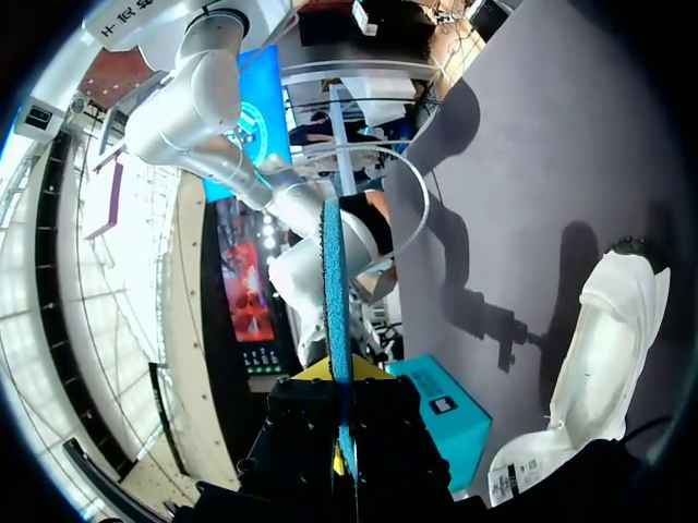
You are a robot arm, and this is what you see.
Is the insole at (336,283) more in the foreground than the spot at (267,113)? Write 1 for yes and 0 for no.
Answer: 1
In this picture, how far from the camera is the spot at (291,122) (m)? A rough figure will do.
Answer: 3.14 m
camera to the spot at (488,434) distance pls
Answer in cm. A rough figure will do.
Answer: 32 cm
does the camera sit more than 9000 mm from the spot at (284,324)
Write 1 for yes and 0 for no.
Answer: 0
